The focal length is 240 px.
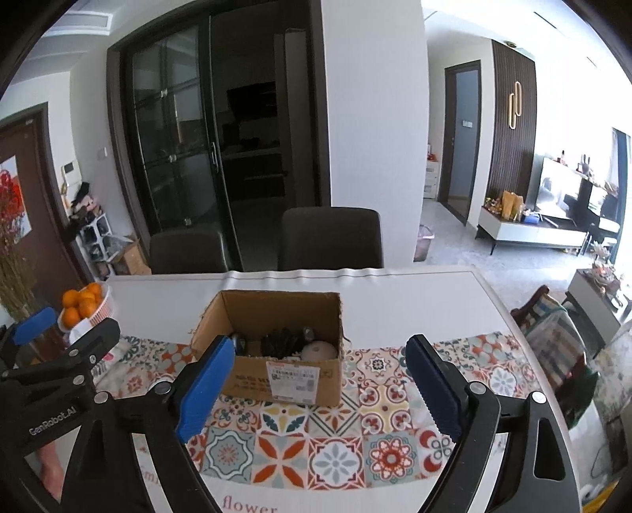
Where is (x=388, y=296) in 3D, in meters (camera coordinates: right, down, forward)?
(0.185, 0.067, 0.629)

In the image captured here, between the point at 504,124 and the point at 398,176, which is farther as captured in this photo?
the point at 504,124

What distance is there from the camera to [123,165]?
4.095ft

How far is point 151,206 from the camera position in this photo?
61.16 inches

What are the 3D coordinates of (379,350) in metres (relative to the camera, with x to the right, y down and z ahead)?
(0.127, 0.168, 0.493)

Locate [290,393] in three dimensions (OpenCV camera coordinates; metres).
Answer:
(-0.048, 0.202, 0.367)

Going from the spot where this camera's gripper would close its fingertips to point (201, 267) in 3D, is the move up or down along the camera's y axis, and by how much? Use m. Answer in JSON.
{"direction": "up", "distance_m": 0.051}

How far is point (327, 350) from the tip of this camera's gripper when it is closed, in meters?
0.343

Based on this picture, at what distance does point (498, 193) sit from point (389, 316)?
2.549 meters

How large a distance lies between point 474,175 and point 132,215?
3444mm

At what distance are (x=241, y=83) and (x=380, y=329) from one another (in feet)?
11.650

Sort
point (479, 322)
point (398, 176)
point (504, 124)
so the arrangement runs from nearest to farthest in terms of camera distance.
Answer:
point (479, 322), point (398, 176), point (504, 124)

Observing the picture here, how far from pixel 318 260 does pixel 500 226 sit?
2.081m

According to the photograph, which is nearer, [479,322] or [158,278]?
[479,322]

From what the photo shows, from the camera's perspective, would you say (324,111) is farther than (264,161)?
No

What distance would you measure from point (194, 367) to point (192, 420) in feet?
0.082

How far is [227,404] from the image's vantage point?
39.7 centimetres

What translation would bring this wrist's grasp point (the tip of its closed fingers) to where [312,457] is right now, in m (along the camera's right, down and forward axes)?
(-0.013, 0.269, 0.185)

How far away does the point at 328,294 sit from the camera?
1.404ft

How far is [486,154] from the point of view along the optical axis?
1.934 metres

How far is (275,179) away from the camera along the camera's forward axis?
10.614 ft

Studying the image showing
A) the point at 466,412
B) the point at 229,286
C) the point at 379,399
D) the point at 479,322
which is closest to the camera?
the point at 466,412

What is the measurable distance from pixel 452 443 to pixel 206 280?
78.7 cm

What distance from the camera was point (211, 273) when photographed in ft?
2.619

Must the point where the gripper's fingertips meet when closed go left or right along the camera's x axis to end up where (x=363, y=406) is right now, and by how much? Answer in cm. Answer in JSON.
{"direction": "right", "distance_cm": 7.9}

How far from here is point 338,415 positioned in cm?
37.9

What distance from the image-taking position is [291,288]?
2.241 ft
